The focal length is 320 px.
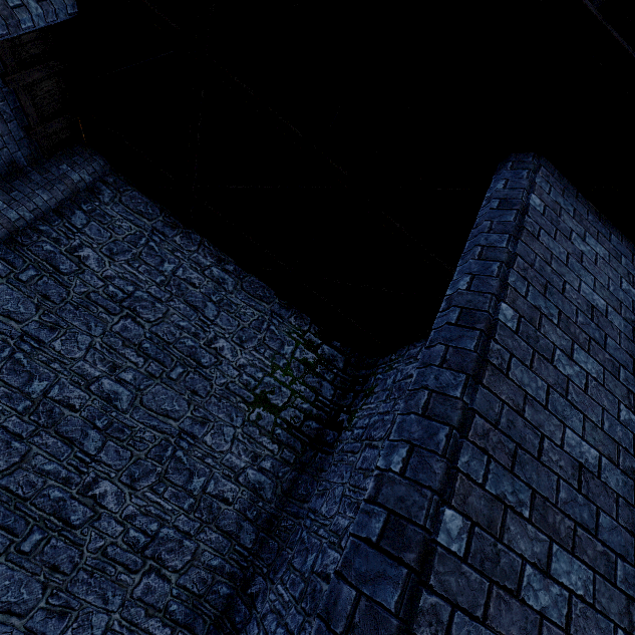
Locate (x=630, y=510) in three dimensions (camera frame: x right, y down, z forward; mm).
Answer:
(2152, 1328, 2207)

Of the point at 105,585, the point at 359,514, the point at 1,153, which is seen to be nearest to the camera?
the point at 359,514

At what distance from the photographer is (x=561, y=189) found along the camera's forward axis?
3430mm

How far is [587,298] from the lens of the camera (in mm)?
2904

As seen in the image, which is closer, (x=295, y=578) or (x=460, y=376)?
(x=460, y=376)

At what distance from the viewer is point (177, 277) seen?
771 cm

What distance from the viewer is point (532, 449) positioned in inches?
79.6

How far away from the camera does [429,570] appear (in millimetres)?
1505

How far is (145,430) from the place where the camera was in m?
6.44

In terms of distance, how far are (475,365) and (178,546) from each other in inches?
264

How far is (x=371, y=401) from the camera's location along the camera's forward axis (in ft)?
23.0

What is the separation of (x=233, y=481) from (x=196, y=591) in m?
1.89

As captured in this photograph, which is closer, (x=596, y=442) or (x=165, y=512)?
(x=596, y=442)

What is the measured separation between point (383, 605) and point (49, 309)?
7743 mm

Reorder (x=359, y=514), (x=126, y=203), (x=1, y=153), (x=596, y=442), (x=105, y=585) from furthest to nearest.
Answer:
(x=126, y=203)
(x=1, y=153)
(x=105, y=585)
(x=596, y=442)
(x=359, y=514)

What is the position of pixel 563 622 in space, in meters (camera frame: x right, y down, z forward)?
(1.31, 1.62, 1.70)

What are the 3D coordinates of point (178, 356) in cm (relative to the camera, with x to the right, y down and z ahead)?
(-311, 88, 714)

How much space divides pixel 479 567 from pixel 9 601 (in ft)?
24.0

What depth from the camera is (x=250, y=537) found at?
6.50 metres

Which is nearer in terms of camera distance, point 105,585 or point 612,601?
point 612,601

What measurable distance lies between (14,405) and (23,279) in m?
2.50

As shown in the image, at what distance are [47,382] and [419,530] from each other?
7196 mm

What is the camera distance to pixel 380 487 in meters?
1.81
